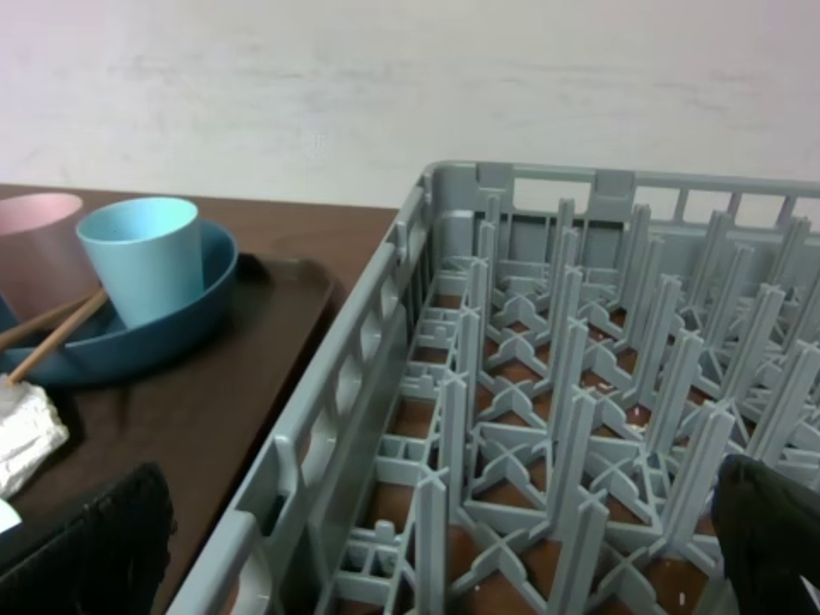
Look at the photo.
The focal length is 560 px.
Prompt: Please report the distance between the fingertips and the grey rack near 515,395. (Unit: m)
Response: Straight-line range from the fingertips to the grey rack near 515,395: 0.245 m.

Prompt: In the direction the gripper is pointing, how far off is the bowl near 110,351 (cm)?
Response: The fingertips would come level with the bowl near 110,351 after a forward move of 22.2 cm.

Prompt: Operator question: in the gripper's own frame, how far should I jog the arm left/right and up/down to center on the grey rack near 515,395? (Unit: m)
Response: The sideways and vertical offset from the gripper's axis to the grey rack near 515,395 is 0.050 m right and 0.117 m down.

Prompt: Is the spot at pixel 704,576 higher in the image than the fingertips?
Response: No.

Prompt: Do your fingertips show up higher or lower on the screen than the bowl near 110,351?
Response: The fingertips are lower in the picture.

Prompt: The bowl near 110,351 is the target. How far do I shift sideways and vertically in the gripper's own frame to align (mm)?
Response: To line the gripper up with the bowl near 110,351 in its own frame, it should move 197 mm left and 94 mm down.

